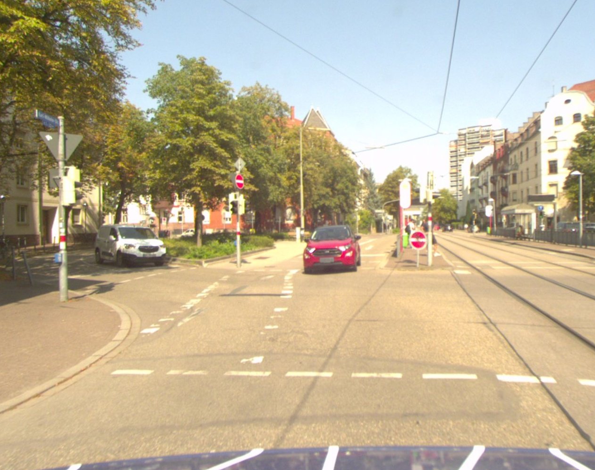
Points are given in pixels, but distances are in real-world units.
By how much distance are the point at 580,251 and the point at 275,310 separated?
18.3 m

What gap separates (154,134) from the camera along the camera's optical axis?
2746 cm

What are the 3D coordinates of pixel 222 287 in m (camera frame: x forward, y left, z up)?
(12.46, 2.07, -1.49)

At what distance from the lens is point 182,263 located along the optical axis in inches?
787

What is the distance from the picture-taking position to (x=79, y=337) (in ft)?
24.5

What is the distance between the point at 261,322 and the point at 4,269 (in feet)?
52.9

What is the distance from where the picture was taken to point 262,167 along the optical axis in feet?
100

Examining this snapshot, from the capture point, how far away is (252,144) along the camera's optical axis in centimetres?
3660

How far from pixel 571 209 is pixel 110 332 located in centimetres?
6294

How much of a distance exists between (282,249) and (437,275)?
15707 mm

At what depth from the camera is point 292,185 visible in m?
47.2

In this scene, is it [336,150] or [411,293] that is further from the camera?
[336,150]

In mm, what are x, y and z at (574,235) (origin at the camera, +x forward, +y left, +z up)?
(22914, -15686, -61)

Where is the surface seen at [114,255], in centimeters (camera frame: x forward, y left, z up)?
(1877, 757, -86)

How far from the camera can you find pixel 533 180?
2586 inches

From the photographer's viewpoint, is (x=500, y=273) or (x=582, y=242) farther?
(x=582, y=242)

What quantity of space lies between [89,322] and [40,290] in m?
5.17

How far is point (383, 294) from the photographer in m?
10.00

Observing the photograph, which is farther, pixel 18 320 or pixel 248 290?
pixel 248 290

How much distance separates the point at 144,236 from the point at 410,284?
13405 mm

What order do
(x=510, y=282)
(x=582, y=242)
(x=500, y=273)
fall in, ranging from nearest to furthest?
(x=510, y=282), (x=500, y=273), (x=582, y=242)

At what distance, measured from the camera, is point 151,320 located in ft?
29.0

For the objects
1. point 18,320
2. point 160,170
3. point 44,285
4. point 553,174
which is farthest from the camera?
point 553,174
